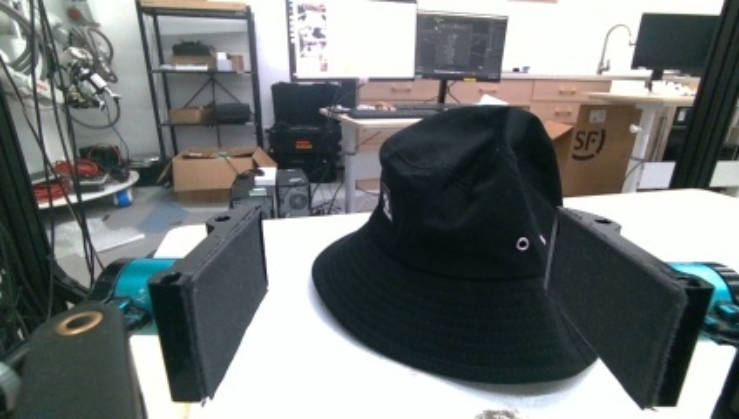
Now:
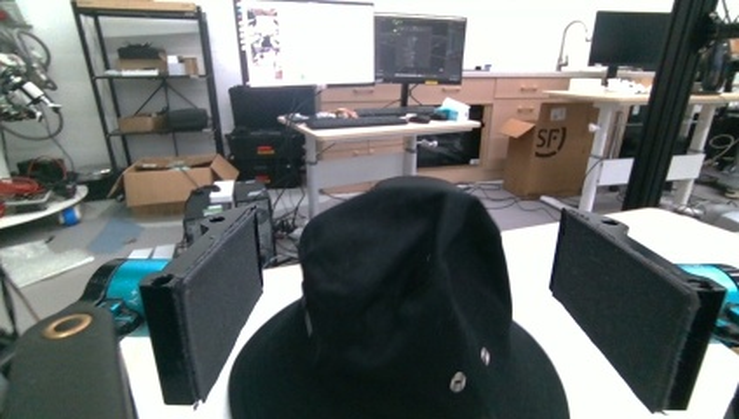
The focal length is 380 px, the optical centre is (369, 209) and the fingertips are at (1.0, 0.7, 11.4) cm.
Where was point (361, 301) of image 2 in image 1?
[440, 180]
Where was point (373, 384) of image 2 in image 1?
[450, 245]
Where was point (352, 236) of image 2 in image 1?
[429, 141]
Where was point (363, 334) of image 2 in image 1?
[442, 206]
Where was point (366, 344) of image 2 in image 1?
[445, 213]
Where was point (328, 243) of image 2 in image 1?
[408, 146]
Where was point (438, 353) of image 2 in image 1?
[506, 219]
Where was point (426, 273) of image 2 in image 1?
[497, 157]
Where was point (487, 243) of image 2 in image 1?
[543, 156]
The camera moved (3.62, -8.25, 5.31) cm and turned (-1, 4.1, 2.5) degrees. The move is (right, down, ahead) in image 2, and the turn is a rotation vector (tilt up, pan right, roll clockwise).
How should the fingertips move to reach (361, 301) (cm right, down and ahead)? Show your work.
Match in image 1: (440, 180)
Lens distortion: small
Corrected for the turn = (440, 180) rotated by (1, -4.1, -2.5) degrees = (411, 171)
Shift in y = 171 - 301 = -130 px
Pixels from centre = 171 - 209 = -38 px
Depth = (focal length × move down - pixels from centre × move ahead) / shift = (380 × (-8.25) - (-38) × 5.31) / (-130) = (-3135 - (-201.78)) / (-130) = -2933.22 / (-130) = 22.6 cm
Right of the camera = (x - centre x) × depth / focal length = (361 - 369) × 22.6 / 380 = -0.5 cm
Down from the camera = (y - centre y) × depth / focal length = (301 - 209) × 22.6 / 380 = 5.5 cm
Offset = (right, down, depth) - fingertips = (-0.5, 5.5, 22.6) - (1.0, 0.7, 11.4) = (-1.5, 4.8, 11.2) cm
Between the fingers? no
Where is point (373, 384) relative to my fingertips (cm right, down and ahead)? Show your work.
Match in image 1: (450, 245)
Lens distortion: small
Corrected for the turn = (450, 245) rotated by (1, -4.1, -2.5) degrees = (423, 235)
Shift in y = 235 - 384 = -149 px
Pixels from centre = 235 - 209 = 26 px
Depth = (focal length × move down - pixels from centre × move ahead) / shift = (380 × (-8.25) - 26 × 5.31) / (-149) = (-3135 - 138.06) / (-149) = -3273.06 / (-149) = 22.0 cm
Right of the camera = (x - centre x) × depth / focal length = (373 - 369) × 22.0 / 380 = 0.2 cm
Down from the camera = (y - centre y) × depth / focal length = (384 - 209) × 22.0 / 380 = 10.1 cm
Offset = (right, down, depth) - fingertips = (0.2, 10.1, 22.0) - (1.0, 0.7, 11.4) = (-0.8, 9.4, 10.6) cm
Between the fingers? no
